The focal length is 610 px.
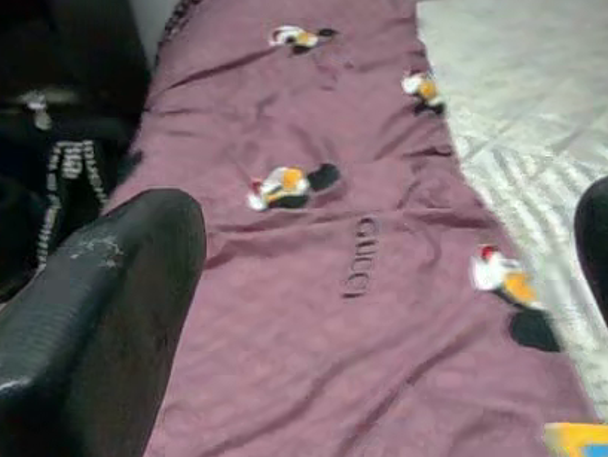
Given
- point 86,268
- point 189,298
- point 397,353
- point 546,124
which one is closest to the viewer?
point 86,268

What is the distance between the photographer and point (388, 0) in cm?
115.2

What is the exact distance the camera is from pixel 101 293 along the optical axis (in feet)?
0.226

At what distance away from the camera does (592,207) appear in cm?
9.3

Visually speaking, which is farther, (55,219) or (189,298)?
(55,219)

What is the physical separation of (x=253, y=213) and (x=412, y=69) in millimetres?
410

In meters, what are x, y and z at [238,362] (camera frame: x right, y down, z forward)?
(-0.055, 0.114, 0.537)

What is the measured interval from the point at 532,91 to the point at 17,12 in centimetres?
83.6

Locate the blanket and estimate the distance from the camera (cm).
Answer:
[339,274], 60.0 cm

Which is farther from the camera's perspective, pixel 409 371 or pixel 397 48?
pixel 397 48

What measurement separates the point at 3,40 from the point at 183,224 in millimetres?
1093

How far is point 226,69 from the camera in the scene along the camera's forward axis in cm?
103.3

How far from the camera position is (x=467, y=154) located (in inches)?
30.79

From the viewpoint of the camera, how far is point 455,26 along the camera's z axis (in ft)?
3.815

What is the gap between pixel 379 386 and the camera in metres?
0.482

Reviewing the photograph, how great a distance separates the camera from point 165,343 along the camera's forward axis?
0.296 feet

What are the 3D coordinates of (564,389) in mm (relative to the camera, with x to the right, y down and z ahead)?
(202, 125, 464)

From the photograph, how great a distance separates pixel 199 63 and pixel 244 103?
16.7cm
